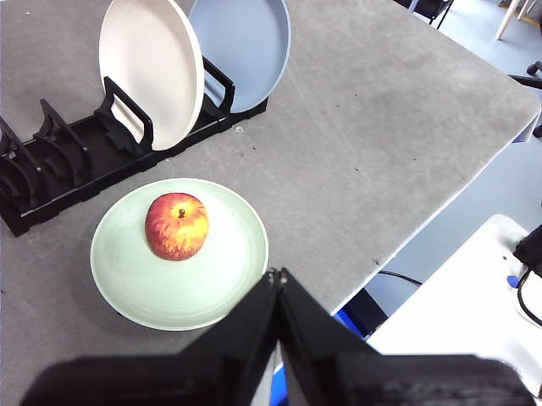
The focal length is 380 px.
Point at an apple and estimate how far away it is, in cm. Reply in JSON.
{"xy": [175, 222], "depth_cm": 42.7}
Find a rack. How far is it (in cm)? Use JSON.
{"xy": [55, 165], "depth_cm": 49.4}
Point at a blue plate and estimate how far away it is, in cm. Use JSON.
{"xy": [243, 34], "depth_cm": 58.5}
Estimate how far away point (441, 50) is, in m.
0.85
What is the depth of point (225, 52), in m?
0.60
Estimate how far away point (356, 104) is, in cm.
69.4
